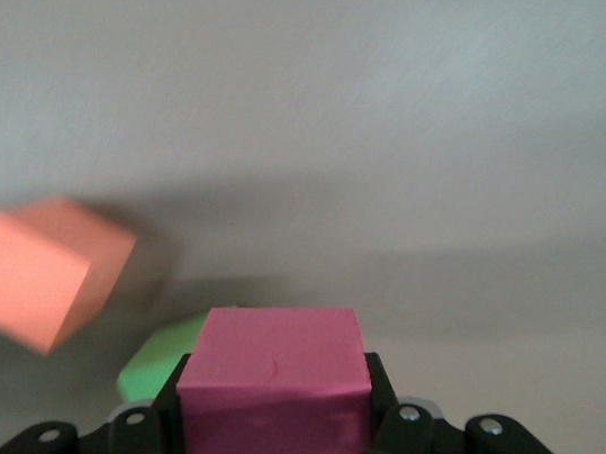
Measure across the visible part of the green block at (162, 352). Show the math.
Real span: about 7.0 cm
Opposite edges: (124, 400), (192, 317)
Span in pixels = sqrt((192 - 124)^2 + (400 - 317)^2) = 107 px
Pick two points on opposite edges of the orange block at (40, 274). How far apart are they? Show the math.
Real span: about 9.2 cm
Opposite edges: (10, 336), (76, 203)
Span in pixels = sqrt((76 - 10)^2 + (336 - 203)^2) = 148 px
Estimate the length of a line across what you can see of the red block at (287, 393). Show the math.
Real span: about 5.7 cm
Opposite edges: (179, 393), (369, 393)
Span in pixels = 369 - 179 = 190 px
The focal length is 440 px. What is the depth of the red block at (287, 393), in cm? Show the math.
Depth = focal length * real span / span in pixels = 440 * 5.7 / 190 = 13.2 cm
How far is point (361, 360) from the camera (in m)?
0.146
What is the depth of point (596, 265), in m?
0.289
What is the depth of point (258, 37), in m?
0.271
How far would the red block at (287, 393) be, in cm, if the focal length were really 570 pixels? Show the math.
Depth = focal length * real span / span in pixels = 570 * 5.7 / 190 = 17.1 cm
